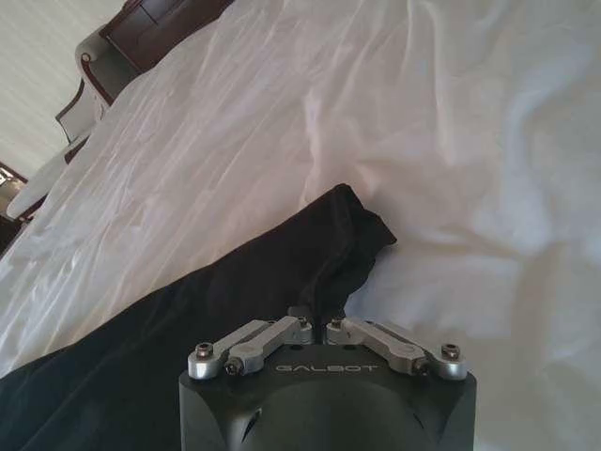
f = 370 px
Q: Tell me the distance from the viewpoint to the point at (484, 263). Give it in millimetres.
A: roughly 219 millimetres
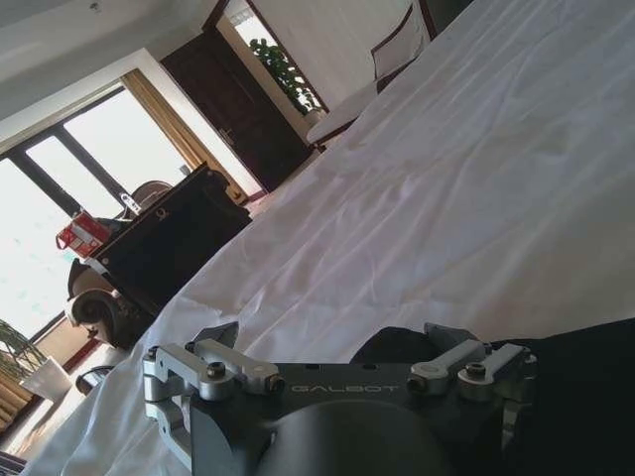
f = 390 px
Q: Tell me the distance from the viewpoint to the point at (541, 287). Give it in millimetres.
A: roughly 216 millimetres
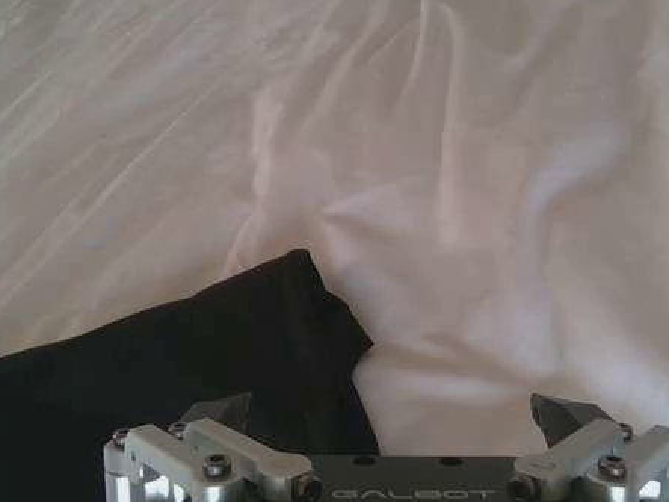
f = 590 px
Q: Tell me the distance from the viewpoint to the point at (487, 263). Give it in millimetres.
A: roughly 310 millimetres
